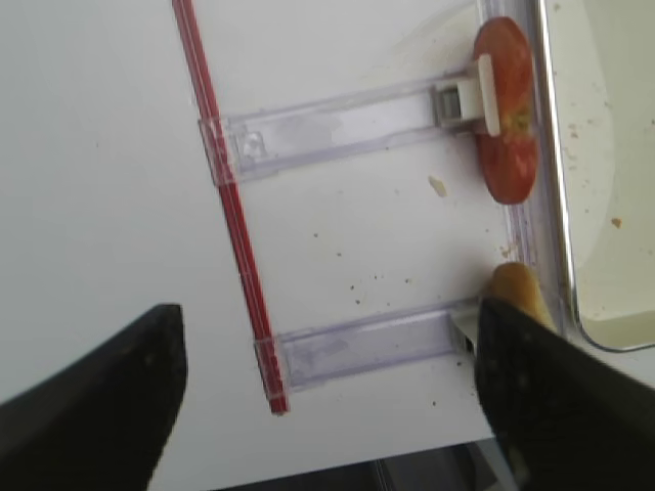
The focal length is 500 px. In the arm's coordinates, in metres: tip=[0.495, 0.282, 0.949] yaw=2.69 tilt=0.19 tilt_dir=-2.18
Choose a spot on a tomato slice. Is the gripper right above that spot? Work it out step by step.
Tomato slice: at (508, 155)
Where the gripper would land: (318, 211)
Offset right in the image: about 0.092 m
Offset up in the image: about 0.035 m
Image right, in the arm's axes = (cos(yaw), sin(yaw)) = (cos(2.69), sin(2.69)) = (-0.900, 0.436)
Image up, in the arm's axes = (-sin(yaw), cos(yaw)) = (-0.436, -0.900)
Move = offset right * image right + offset up * image up = 0.092 * (-0.900, 0.436) + 0.035 * (-0.436, -0.900) = (-0.098, 0.009) m
Target = tip + move = (0.495, 0.282) + (-0.098, 0.009) = (0.397, 0.291) m
Length of the move = sqrt((-0.098)^2 + 0.009^2) = 0.098 m
Lined up (within 0.02 m)? 0.098 >= 0.02, so no
